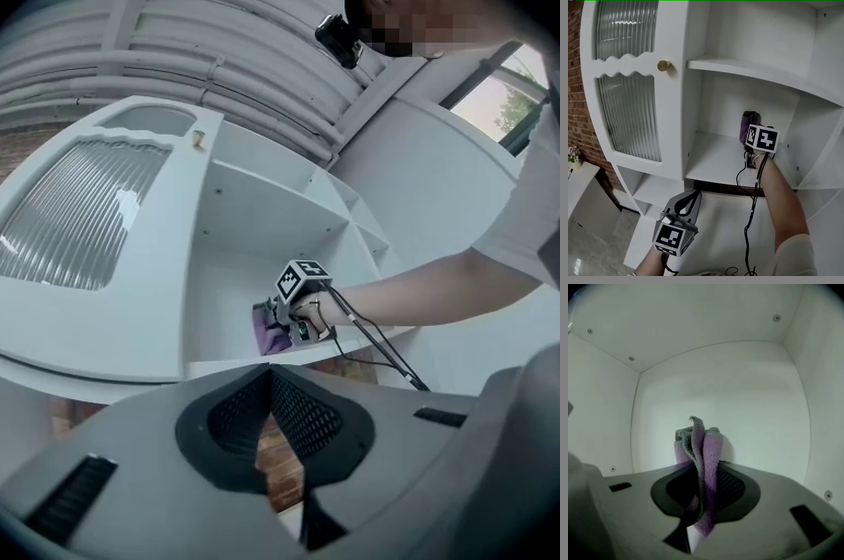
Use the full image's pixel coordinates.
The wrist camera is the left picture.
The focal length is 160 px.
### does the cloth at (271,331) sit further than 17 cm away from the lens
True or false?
true

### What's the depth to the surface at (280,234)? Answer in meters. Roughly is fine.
I'd estimate 0.45 m.

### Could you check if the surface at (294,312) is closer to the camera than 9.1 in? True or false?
false

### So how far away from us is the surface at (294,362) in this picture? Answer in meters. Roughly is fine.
Estimated at 0.16 m.

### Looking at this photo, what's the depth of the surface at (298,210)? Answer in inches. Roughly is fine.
15 in.

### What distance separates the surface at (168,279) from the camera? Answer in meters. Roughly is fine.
It's about 0.11 m away.

